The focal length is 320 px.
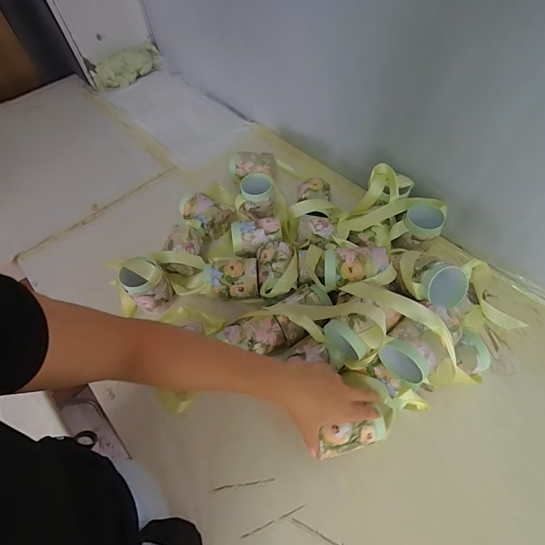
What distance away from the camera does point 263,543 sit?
0.43 meters

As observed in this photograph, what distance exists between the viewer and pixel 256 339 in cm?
51.6

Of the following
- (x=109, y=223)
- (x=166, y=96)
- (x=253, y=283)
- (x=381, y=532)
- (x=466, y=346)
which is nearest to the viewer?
(x=381, y=532)

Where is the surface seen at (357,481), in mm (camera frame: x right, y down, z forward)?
(121, 296, 459)

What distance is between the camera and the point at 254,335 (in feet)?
1.70

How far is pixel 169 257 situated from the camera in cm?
60.3

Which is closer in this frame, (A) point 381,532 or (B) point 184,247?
(A) point 381,532

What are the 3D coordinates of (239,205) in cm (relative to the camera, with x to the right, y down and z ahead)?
(-7.0, -14.0, 68.0)

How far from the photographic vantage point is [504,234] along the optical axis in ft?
1.90

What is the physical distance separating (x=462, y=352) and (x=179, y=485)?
1.498ft

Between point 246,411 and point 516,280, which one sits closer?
point 246,411

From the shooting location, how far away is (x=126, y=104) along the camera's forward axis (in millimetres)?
1040

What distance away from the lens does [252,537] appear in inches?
17.07

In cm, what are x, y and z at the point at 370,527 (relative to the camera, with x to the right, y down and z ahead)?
(13.0, 33.8, 43.1)

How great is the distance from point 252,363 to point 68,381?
0.586 feet

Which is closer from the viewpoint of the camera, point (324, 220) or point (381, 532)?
point (381, 532)

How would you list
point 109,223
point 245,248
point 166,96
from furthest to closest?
point 166,96, point 109,223, point 245,248

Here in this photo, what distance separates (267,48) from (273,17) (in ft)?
0.47

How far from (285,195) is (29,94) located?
94.5 centimetres

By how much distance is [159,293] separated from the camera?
0.58m

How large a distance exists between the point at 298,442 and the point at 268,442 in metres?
0.05

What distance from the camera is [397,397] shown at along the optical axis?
464mm

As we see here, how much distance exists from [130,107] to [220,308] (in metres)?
0.81
